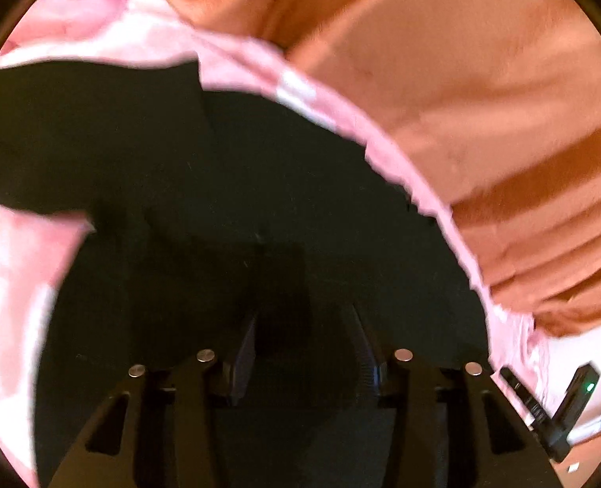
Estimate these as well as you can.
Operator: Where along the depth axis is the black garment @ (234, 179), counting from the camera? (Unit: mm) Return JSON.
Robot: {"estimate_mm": 145}
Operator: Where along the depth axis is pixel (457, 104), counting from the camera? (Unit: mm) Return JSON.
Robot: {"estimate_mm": 188}
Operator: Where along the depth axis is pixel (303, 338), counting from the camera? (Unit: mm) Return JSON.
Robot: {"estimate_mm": 132}
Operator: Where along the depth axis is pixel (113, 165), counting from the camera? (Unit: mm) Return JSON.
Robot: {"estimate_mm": 100}
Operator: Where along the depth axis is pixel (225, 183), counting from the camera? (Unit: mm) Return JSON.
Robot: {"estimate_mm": 141}
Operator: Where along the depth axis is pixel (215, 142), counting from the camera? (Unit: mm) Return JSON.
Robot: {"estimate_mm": 144}
